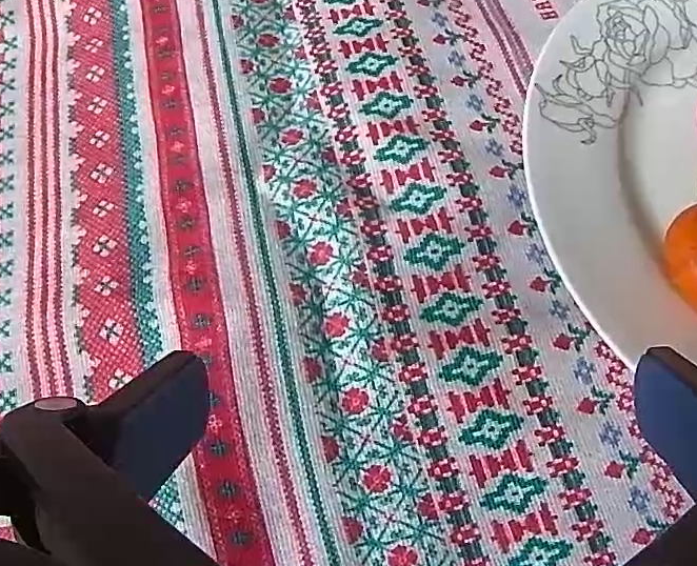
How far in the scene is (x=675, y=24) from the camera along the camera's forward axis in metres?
0.247

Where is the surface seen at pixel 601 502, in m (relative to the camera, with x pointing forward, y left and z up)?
(0.186, -0.062, -0.057)

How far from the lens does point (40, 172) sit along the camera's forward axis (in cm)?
25.1

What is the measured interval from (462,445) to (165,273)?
9.7 centimetres

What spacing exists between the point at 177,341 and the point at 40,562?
0.150 m

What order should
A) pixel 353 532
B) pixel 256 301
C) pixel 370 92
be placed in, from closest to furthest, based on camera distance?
pixel 353 532
pixel 256 301
pixel 370 92

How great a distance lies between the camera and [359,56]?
0.254 metres

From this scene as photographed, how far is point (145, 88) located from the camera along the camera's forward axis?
26.2cm

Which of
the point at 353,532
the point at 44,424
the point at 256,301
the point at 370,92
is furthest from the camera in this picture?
the point at 370,92

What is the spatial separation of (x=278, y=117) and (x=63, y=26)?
0.339 ft

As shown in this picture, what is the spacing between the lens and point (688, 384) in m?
0.116

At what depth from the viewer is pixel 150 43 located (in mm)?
270

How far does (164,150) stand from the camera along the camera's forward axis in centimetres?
24.9

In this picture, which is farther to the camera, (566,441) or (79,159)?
(79,159)

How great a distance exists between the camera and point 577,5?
24.7 centimetres

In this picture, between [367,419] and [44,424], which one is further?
[367,419]

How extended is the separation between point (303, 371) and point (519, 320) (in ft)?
0.197

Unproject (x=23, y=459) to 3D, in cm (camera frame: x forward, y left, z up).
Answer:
(8.8, 4.0, -2.2)

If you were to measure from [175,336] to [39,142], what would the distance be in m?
0.095

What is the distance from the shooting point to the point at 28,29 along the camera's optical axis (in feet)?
0.918

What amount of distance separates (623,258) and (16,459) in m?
0.167

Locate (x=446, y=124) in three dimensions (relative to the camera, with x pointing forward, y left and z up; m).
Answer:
(0.243, -0.031, 0.050)

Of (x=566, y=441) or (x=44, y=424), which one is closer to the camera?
(x=44, y=424)
